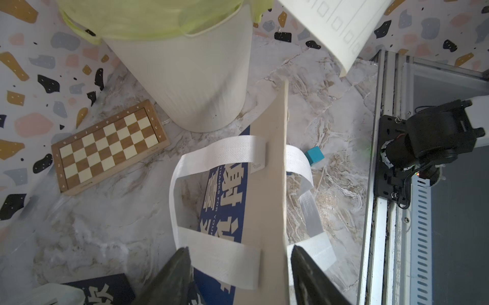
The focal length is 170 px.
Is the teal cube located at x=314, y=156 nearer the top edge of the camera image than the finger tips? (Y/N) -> Y
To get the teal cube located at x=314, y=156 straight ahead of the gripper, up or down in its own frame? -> down
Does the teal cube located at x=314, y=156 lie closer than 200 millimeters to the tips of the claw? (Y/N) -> N
